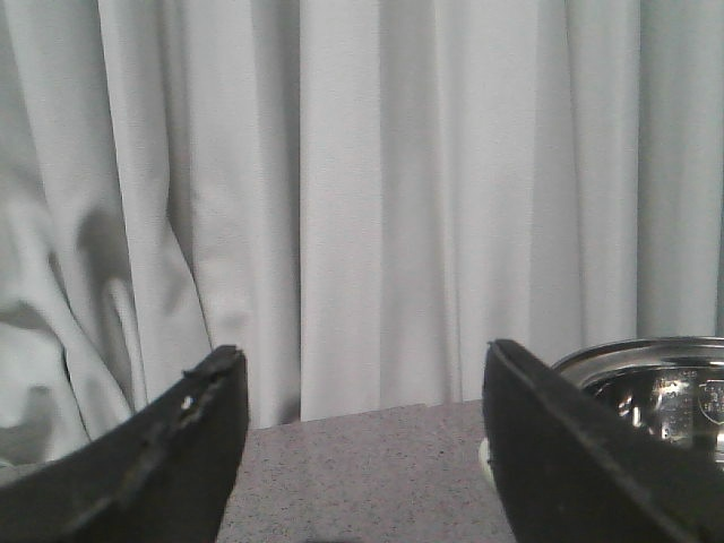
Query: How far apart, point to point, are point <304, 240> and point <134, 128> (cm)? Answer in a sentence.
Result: The 3D distance between point <304, 240> and point <134, 128> comes to 18.9 cm.
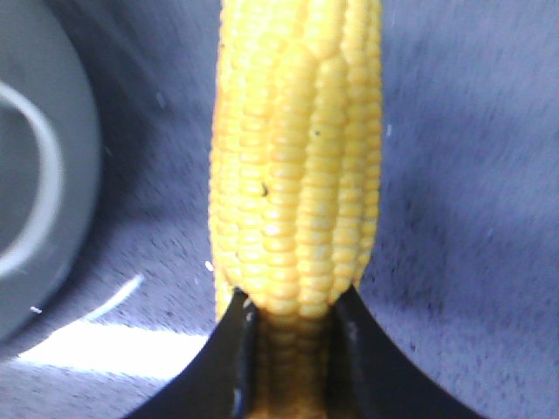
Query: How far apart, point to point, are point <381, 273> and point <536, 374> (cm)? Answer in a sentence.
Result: The 3D distance between point <381, 273> and point <536, 374> comes to 10.8 cm.
